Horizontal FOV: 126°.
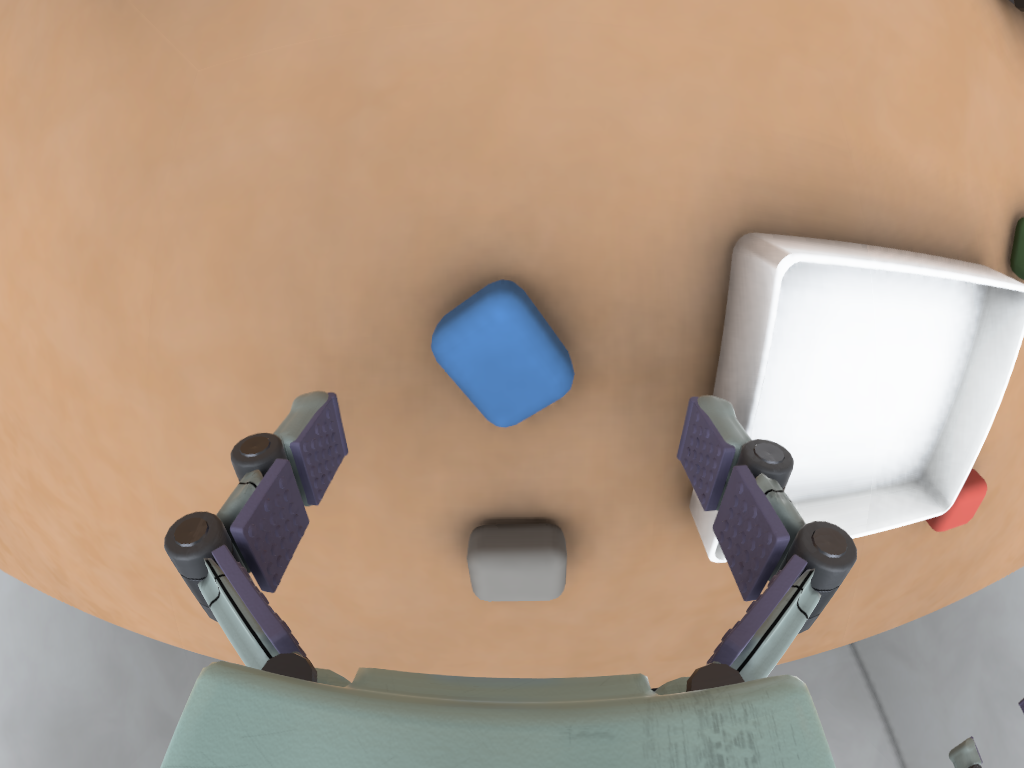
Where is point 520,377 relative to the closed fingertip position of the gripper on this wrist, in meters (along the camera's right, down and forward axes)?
(0.003, -0.014, 0.004)

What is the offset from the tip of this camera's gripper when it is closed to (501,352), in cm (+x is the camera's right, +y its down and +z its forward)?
(-0.3, -2.2, 0.0)

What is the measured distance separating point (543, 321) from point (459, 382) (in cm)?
3.3

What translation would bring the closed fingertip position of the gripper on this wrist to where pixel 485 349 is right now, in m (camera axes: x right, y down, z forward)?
(-0.008, -0.023, 0.000)

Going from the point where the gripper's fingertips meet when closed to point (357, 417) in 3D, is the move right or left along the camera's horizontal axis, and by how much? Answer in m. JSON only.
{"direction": "left", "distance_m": 0.063}

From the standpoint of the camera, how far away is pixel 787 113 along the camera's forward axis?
122 mm

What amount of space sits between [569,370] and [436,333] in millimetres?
44

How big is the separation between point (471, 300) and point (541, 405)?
4.0cm

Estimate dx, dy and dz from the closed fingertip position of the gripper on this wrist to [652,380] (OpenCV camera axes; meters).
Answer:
(0.054, -0.014, 0.033)

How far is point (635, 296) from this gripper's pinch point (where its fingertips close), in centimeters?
6.4

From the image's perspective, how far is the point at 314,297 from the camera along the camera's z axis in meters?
0.158

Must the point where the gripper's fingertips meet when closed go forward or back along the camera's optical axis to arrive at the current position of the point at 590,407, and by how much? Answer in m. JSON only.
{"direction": "forward", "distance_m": 0.039}

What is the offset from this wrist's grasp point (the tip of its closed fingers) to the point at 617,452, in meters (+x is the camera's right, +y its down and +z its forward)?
(0.044, 0.016, 0.049)

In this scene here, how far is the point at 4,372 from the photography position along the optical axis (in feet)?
0.578

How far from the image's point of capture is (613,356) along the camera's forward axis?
0.552 ft

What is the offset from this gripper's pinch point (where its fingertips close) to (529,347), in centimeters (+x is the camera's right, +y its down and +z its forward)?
(0.5, -2.3, 0.0)

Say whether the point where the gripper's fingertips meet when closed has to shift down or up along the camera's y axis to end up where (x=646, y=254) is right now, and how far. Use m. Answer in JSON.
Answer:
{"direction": "up", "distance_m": 0.057}

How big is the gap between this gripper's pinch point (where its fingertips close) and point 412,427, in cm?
6.0

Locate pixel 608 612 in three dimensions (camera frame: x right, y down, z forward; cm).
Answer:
(5.6, 13.3, 24.4)

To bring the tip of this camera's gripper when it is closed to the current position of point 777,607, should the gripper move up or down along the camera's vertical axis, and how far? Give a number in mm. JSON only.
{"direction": "down", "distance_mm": 27}
